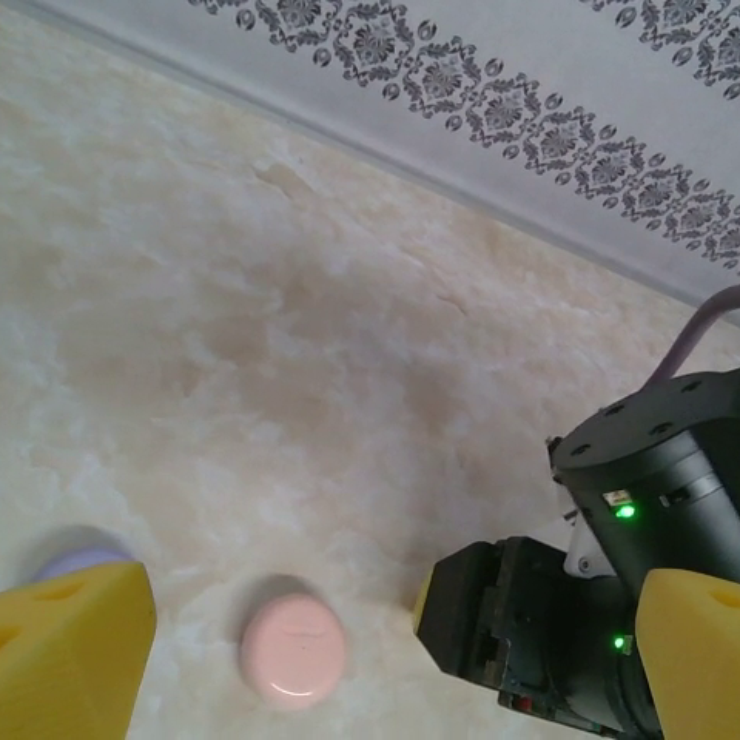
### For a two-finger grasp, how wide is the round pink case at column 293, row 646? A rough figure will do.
I'd estimate 5 centimetres.

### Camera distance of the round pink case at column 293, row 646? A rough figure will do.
Looks like 27 centimetres.

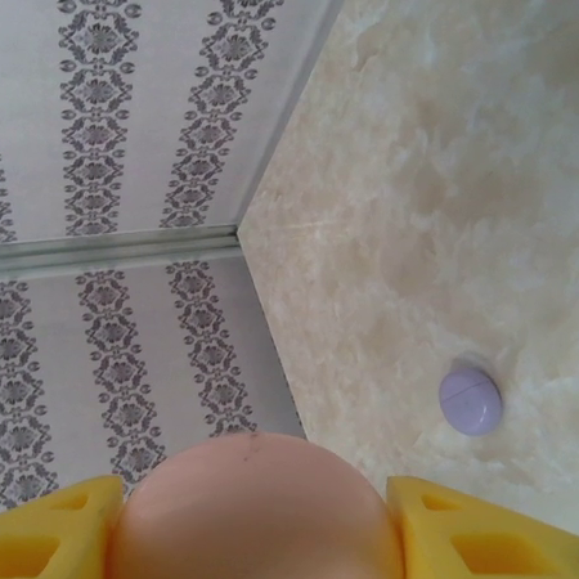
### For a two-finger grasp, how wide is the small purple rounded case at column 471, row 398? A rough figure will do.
I'd estimate 4 centimetres.

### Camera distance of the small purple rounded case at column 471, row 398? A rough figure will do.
Looks like 36 centimetres.

